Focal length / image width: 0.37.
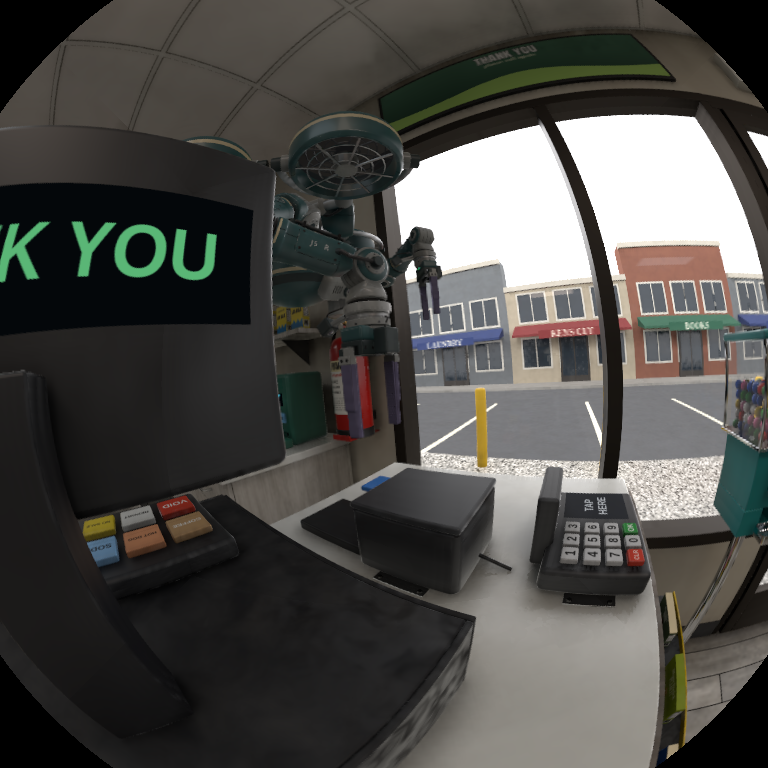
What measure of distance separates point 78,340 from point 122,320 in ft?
0.08

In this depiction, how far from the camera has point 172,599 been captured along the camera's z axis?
0.14 meters

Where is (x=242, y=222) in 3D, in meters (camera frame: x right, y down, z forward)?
(-0.090, -0.102, 0.144)

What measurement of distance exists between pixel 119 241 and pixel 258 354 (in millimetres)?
108

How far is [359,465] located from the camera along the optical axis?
4.110 ft

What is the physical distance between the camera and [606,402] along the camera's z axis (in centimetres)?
66.9

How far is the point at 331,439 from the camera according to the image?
1.19 m

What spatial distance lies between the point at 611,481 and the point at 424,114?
4.833 feet

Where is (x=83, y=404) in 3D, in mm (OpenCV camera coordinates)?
(-136, 9, 76)

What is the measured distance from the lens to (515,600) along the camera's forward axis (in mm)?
245

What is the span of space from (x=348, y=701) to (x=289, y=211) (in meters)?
0.60

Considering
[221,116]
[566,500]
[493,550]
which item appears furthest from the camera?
[221,116]

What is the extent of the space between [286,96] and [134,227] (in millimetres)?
1698

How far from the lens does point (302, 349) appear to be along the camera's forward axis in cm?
133.5

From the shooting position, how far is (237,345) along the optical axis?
5.80 inches

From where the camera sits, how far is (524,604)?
0.23m

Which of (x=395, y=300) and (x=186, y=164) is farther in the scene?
(x=395, y=300)

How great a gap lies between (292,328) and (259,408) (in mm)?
1152

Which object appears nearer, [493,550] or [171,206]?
[171,206]

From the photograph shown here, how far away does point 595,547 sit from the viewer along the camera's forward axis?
0.798ft

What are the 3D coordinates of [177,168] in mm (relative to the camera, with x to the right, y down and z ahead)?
(-123, -129, 101)

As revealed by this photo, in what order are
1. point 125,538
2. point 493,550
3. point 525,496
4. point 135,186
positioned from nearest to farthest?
point 135,186 < point 125,538 < point 493,550 < point 525,496

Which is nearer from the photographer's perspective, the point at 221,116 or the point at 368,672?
the point at 368,672
